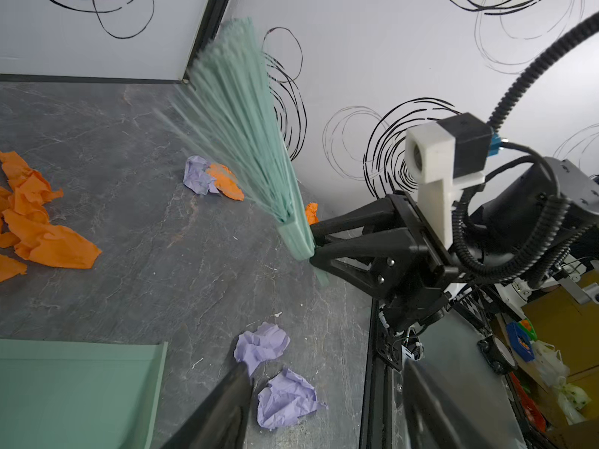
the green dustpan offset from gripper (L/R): Left: 9.0 inches.
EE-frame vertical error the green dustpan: Down: 5.2 inches.
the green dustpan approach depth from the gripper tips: 3.0 inches.
